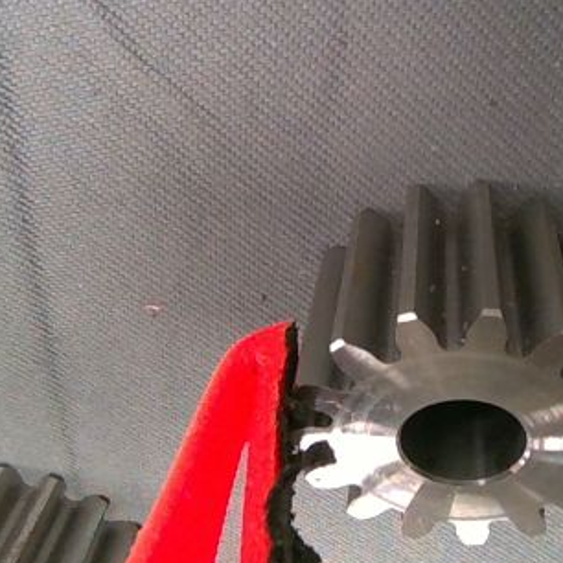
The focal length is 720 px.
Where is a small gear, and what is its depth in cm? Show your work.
Location: (470, 418)
Opposite edges: (461, 222), (479, 544)
Apparent size = sqrt((479 - 461)**2 + (544 - 222)**2) = 323 px
Actual size ~ 4.2 cm
Depth = focal length * actual size / apparent size = 720 * 4.2 / 323 = 9.4 cm
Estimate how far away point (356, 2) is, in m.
0.08
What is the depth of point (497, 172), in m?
0.10
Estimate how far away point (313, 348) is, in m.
0.08
